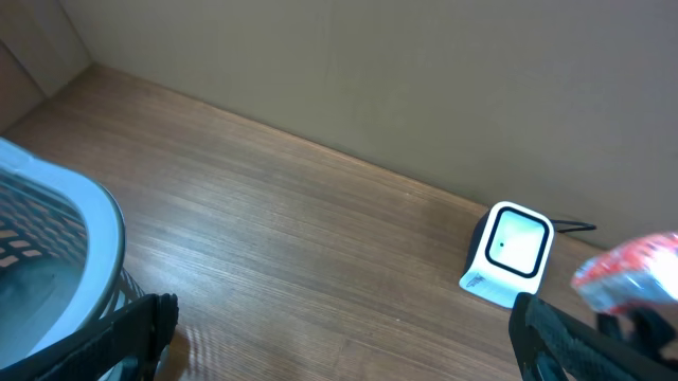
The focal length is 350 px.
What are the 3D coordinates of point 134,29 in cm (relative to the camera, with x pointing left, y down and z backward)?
(34.0, -26.8, -56.2)

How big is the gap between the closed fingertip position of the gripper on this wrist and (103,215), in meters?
0.185

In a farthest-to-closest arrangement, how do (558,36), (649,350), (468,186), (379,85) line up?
(468,186), (379,85), (558,36), (649,350)

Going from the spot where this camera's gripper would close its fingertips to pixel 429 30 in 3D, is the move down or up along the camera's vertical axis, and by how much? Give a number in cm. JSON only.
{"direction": "up", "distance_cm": 21.7}

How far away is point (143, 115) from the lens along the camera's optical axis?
60.9cm

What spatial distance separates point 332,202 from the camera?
55.4 cm

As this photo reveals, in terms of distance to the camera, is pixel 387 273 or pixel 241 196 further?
pixel 241 196

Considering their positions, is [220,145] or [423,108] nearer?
[423,108]

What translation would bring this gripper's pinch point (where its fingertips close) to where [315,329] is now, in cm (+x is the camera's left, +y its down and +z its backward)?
(3.1, 14.8, -35.5)

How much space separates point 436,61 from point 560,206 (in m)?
0.307

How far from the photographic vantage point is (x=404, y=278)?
1.637 ft

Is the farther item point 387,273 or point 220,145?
point 220,145

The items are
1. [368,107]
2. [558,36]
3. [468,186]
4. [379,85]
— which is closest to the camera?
[558,36]

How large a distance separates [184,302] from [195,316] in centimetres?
2.5

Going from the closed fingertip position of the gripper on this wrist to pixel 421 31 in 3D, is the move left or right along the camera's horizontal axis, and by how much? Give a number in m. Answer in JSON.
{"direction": "right", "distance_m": 0.095}

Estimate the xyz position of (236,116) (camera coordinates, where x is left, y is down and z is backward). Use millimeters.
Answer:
(188, -136, -629)

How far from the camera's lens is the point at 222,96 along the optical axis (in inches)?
24.16

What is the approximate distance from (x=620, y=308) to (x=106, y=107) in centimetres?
76.4

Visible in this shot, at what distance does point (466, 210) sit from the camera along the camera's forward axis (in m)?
0.572

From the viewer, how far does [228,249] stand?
496mm

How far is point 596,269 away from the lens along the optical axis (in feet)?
0.889

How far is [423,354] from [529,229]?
0.221 meters

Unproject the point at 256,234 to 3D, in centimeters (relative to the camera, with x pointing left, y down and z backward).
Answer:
(12.3, 6.5, -51.2)

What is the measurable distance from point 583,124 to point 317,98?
0.357 m

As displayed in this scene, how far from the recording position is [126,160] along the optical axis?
21.97 inches

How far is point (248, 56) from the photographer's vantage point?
52.0cm

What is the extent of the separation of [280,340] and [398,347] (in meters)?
0.155
